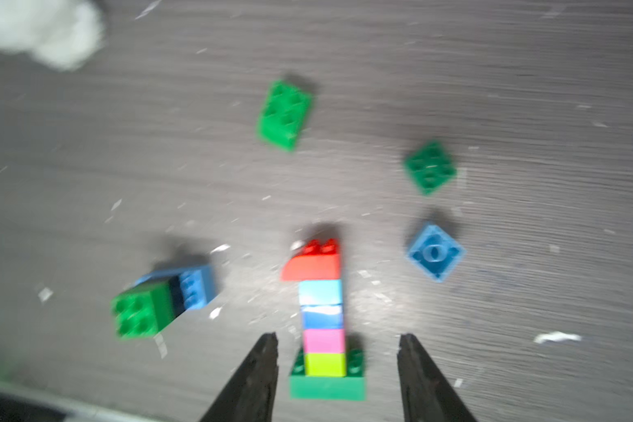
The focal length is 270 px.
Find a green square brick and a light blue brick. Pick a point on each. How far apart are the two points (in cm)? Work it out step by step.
Green square brick: pixel (287, 103), depth ≈ 22.2 cm
Light blue brick: pixel (437, 252), depth ≈ 22.1 cm
Gap in the image plane ≈ 16.4 cm
Depth gap = 22.2 - 22.1 = 0.1 cm
Total distance = √(gap in the image plane² + depth gap²) = √(16.4² + 0.1²) = 16.4 cm
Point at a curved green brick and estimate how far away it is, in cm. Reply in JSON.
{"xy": [143, 313], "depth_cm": 21.2}
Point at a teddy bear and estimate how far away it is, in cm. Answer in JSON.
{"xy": [32, 12], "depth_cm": 20.9}
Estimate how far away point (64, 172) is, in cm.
27.6
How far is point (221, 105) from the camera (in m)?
0.250
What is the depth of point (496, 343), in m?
0.238
